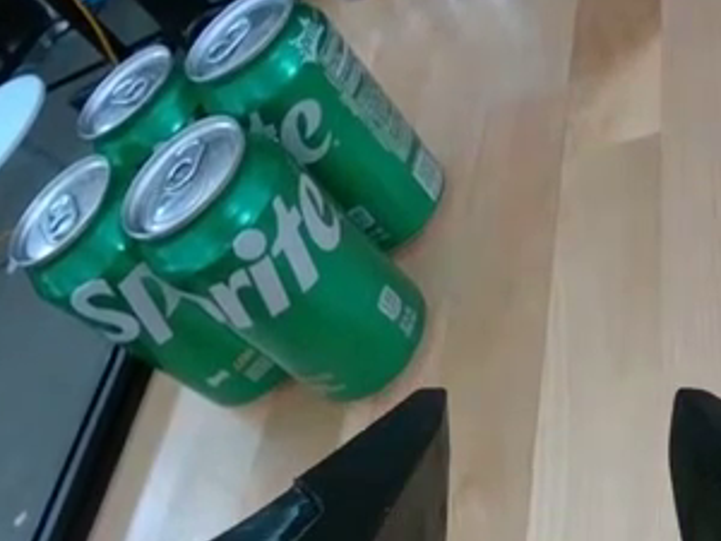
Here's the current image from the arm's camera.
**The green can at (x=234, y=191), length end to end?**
The longest measurement of the green can at (x=234, y=191) is around 128 millimetres.

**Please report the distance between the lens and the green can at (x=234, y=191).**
The photo places the green can at (x=234, y=191) at a depth of 263 millimetres.

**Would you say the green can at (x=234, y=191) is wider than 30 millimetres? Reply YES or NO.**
YES.

